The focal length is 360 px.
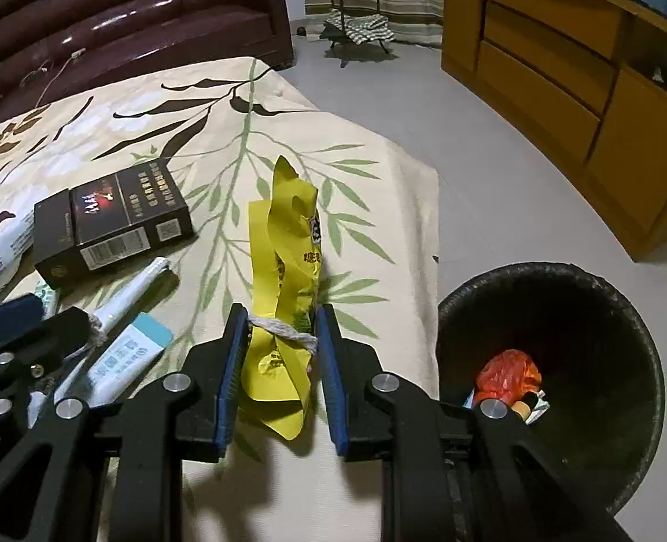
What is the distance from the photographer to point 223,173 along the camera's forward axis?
0.211 metres

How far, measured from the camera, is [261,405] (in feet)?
0.374

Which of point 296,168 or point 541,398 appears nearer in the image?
point 296,168

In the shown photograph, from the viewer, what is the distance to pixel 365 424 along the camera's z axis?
73 millimetres

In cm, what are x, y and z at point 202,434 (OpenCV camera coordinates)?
(-2.6, 3.5, 6.6)

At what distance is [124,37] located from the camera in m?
1.384

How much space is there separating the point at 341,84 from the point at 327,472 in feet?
5.652

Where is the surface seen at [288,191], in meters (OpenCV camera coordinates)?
(-0.016, -0.028, 0.125)

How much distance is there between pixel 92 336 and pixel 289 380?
3.52 inches

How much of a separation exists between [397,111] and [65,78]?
1.550 m

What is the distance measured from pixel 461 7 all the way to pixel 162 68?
1421mm

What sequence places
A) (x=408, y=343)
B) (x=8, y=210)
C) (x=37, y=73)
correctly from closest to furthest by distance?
(x=408, y=343), (x=8, y=210), (x=37, y=73)

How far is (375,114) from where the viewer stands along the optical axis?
53.52 inches

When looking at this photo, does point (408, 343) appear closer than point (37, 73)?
Yes

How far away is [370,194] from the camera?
0.194 metres

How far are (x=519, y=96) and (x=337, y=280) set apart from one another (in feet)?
4.684

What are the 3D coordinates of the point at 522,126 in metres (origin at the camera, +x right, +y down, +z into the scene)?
(0.797, -0.553, 1.233)

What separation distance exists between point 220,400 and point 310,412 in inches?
2.19

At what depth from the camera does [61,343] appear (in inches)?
4.18

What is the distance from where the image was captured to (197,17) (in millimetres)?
1446

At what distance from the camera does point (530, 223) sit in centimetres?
98.1

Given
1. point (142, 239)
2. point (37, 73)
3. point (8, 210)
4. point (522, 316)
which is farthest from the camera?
point (37, 73)
